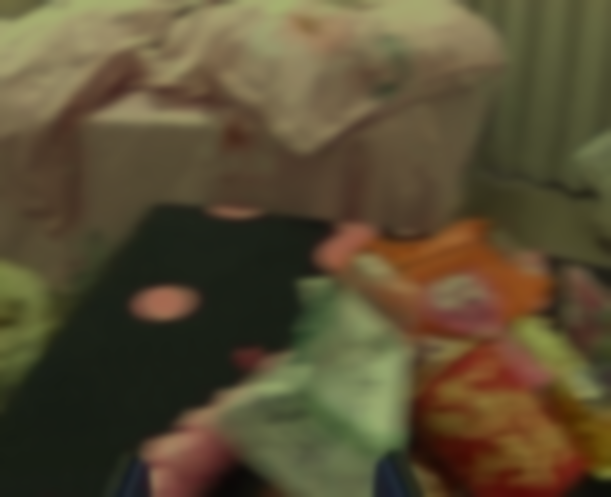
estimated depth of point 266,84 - 563 millimeters
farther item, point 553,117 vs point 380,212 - point 553,117
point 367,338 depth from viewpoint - 297 millimeters
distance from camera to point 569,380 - 315 millimeters
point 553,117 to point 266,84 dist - 1891 millimeters
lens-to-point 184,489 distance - 231 millimeters
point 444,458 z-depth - 251 millimeters
